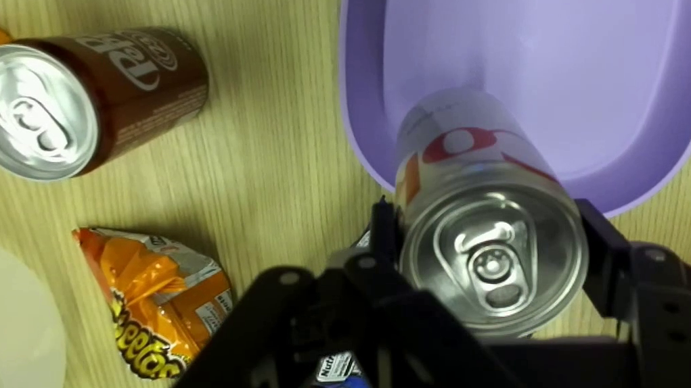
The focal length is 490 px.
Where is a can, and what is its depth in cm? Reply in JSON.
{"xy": [68, 98], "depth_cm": 18.7}
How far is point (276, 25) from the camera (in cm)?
27.4
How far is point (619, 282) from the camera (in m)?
0.128
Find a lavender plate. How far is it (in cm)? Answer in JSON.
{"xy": [579, 25], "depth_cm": 26.0}
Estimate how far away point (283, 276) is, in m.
0.116
